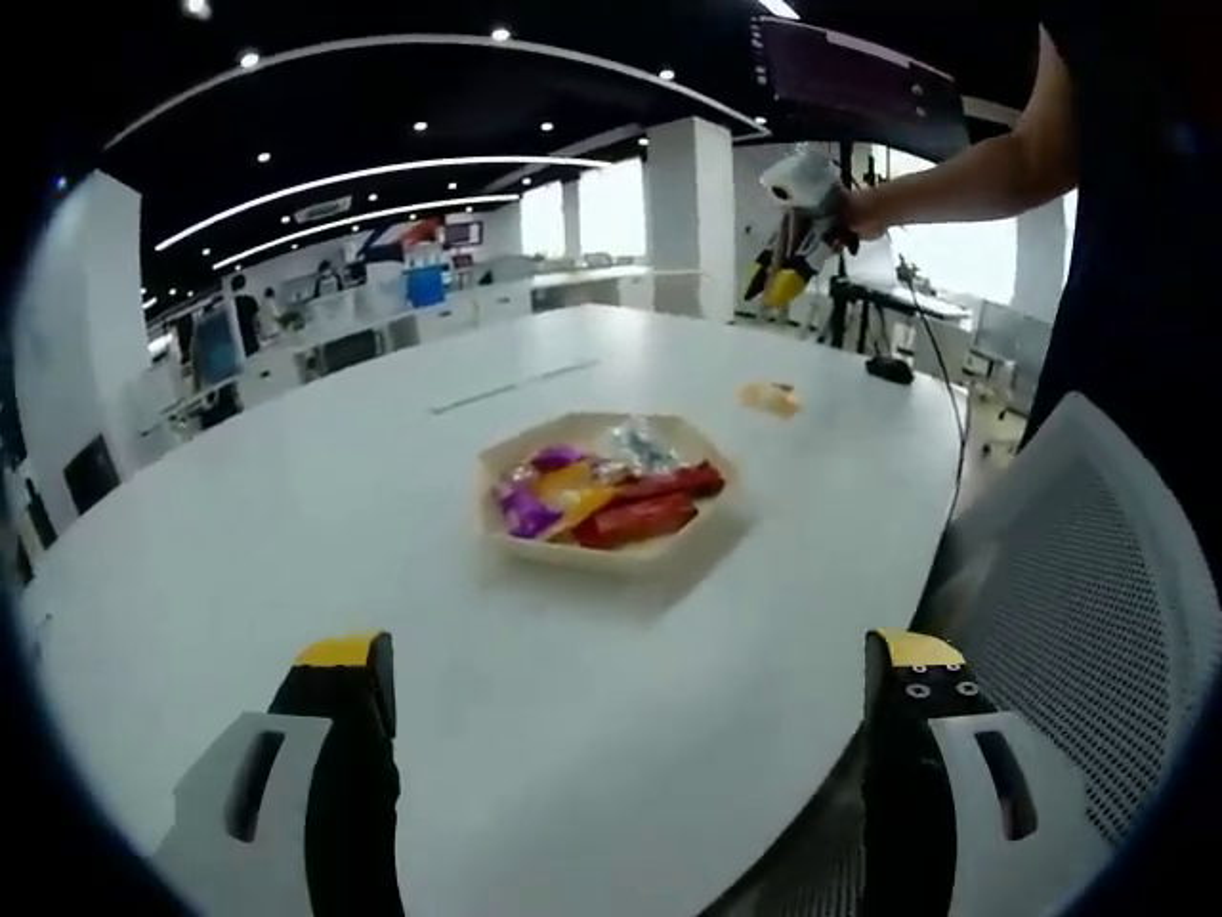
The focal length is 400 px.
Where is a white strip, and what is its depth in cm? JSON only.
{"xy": [485, 199], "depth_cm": 540.8}
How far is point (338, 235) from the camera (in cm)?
471.8
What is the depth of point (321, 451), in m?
0.444
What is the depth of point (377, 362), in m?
0.890
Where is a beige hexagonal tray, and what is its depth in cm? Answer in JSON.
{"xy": [579, 428], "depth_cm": 40.0}
